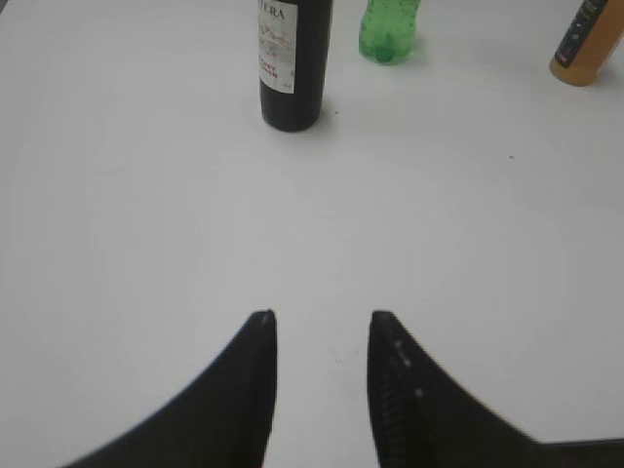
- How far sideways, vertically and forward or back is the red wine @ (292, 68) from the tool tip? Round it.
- Approximately 2 centimeters to the left, 5 centimeters up and 32 centimeters forward.
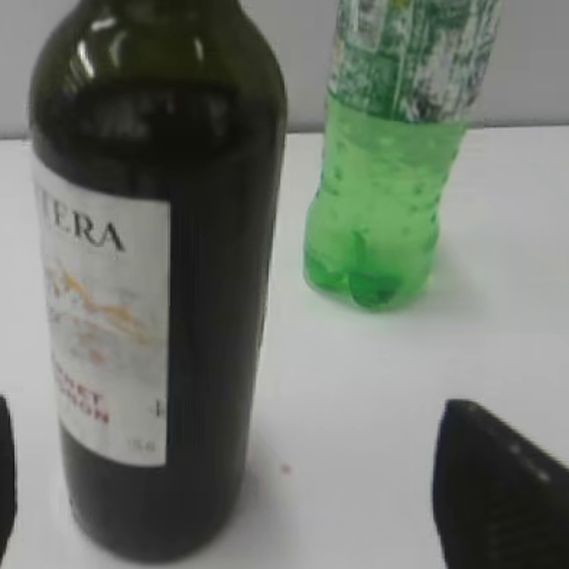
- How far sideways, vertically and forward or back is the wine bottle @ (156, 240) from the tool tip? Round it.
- Approximately 1 centimeter to the left, 2 centimeters up and 4 centimeters forward.
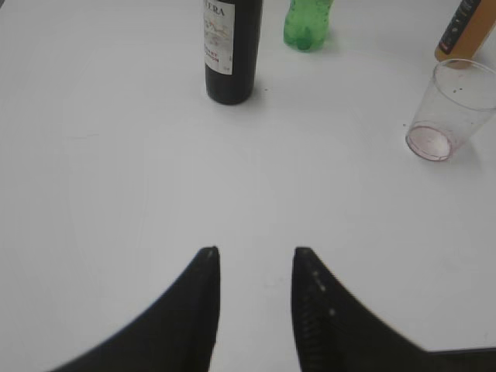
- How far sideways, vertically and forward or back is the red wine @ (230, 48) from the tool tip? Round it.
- Approximately 2 centimeters to the left, 6 centimeters up and 32 centimeters forward.
